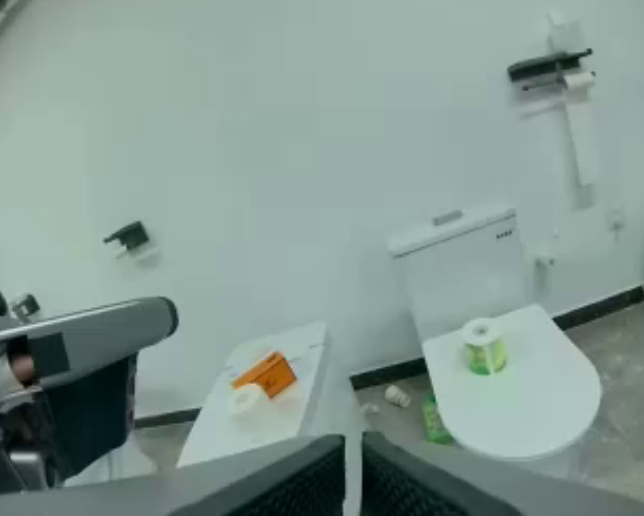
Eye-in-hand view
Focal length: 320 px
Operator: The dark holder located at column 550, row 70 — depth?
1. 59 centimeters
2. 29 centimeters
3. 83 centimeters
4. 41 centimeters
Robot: 3
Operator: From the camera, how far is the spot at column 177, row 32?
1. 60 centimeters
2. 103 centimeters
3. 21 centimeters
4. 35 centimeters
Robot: 2
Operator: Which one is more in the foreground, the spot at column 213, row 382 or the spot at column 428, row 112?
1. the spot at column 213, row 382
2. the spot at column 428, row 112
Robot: 2
